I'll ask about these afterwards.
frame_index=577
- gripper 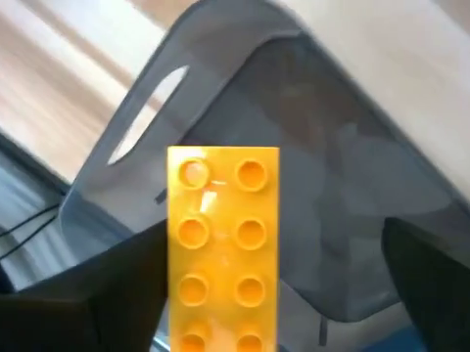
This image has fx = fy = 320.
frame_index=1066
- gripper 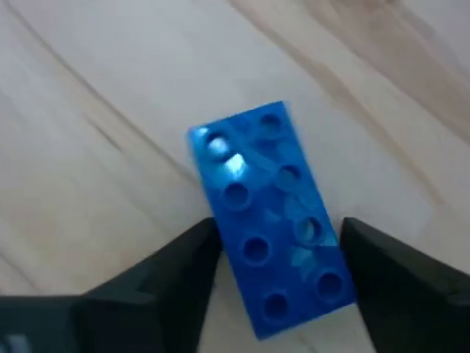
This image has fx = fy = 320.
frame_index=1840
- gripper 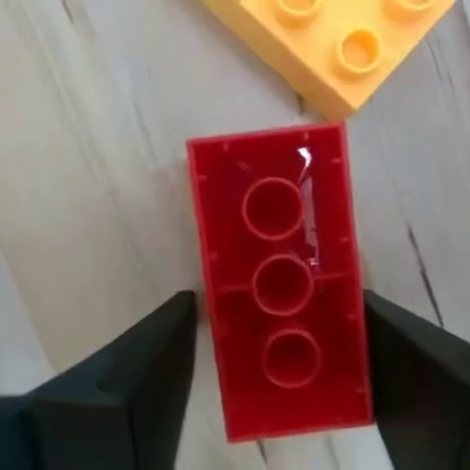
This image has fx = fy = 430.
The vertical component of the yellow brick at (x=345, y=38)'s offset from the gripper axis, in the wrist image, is 6.4 cm up.
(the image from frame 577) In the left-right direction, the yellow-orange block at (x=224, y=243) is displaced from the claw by 1.8 cm left.
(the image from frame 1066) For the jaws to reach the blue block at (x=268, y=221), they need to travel 0.5 cm left, 1.4 cm up and 1.8 cm back.
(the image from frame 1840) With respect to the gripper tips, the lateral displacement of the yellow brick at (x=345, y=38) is 1.3 cm right.
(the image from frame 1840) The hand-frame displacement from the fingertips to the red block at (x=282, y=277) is 0.0 cm right, 1.6 cm up and 1.5 cm back.
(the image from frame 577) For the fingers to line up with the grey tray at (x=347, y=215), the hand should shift 4.9 cm right.
